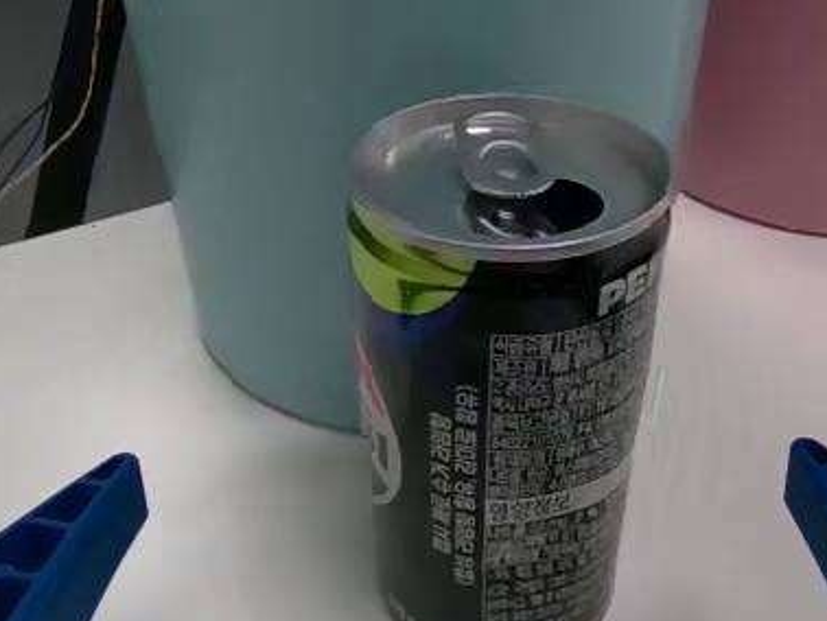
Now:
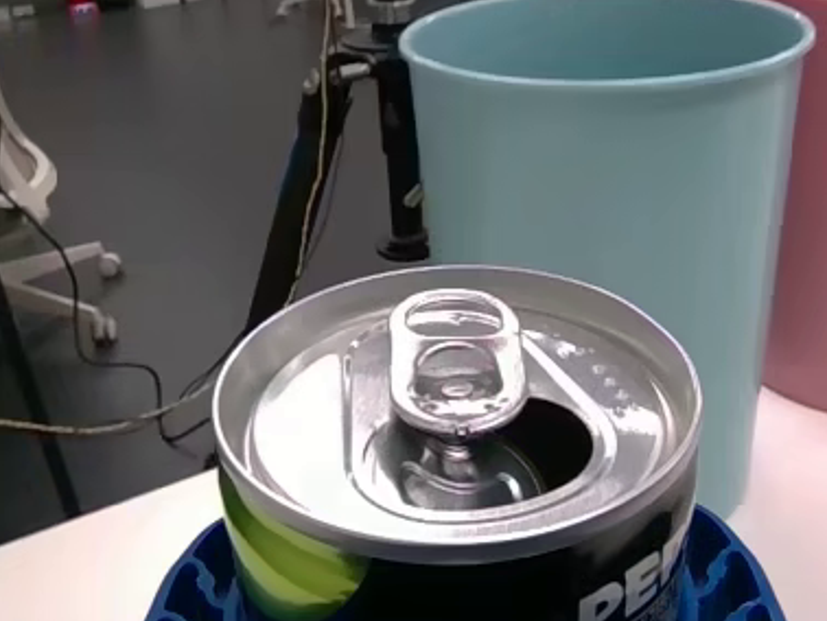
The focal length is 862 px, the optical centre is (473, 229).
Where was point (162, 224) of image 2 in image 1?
[35, 99]
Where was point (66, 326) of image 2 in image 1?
out of view
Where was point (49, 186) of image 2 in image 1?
out of view
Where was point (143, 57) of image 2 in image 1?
out of view
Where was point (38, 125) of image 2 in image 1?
out of view
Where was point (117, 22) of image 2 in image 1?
out of view
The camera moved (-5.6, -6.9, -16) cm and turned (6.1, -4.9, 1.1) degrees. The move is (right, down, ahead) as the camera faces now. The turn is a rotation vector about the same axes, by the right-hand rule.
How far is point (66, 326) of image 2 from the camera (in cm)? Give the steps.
In image 1: out of view, so can't triangulate
Depth ≈ 220.5 cm
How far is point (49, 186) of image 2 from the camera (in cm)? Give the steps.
In image 1: out of view, so can't triangulate
Depth ≈ 201.5 cm
